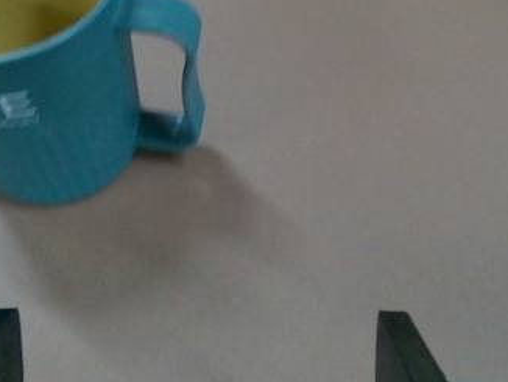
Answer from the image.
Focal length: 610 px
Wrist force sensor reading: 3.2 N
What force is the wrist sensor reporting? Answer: The wrist sensor is reporting a force of 3.2 N.
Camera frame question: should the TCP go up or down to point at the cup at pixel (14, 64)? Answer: up
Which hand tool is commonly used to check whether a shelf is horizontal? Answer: A spirit level is commonly used to check whether a shelf is horizontal.
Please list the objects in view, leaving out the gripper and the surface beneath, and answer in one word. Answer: Mug
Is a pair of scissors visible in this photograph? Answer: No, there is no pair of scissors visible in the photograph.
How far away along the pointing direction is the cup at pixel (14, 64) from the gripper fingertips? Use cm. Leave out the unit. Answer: 1.9
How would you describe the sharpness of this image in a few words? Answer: Soft and slightly blurred
